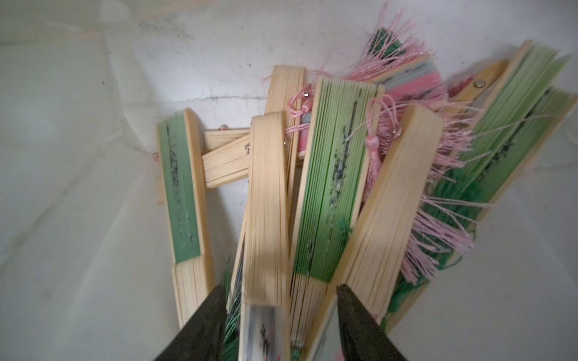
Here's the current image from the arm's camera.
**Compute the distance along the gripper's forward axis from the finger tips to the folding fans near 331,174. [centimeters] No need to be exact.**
4 cm along the approach axis.

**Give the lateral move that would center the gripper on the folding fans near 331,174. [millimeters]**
28 mm to the right.

